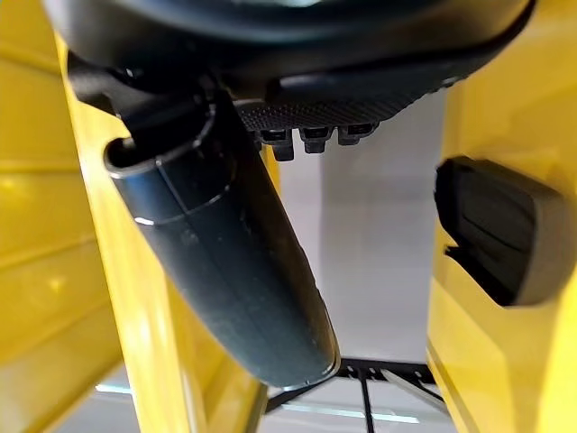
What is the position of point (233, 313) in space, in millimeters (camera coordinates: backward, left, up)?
(-63, 13, -21)

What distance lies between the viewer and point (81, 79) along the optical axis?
51 mm

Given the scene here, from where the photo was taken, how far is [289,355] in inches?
2.93

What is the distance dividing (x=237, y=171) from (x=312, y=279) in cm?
3.7

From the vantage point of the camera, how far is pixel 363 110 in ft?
0.220

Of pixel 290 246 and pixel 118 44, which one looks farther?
pixel 290 246

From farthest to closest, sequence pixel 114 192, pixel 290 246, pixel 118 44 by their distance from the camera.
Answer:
1. pixel 114 192
2. pixel 290 246
3. pixel 118 44

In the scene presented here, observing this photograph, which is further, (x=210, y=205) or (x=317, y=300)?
(x=317, y=300)

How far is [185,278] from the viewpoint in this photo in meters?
0.060

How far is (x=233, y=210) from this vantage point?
5.5cm

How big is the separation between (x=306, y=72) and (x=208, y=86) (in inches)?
0.73

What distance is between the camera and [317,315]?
76 mm

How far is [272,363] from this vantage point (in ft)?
0.245

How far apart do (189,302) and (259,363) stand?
26mm

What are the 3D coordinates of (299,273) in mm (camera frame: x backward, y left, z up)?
(-68, -3, -12)

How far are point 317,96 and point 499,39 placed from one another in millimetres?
34

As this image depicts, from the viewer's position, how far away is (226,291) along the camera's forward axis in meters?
0.060

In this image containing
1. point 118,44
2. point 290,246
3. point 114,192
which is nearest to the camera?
point 118,44

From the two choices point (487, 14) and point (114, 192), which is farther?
point (114, 192)

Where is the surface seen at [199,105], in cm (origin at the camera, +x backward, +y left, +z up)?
(-5.1, 1.7, 2.2)

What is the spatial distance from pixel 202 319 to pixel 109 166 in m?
0.040

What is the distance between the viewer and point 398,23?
4.4cm
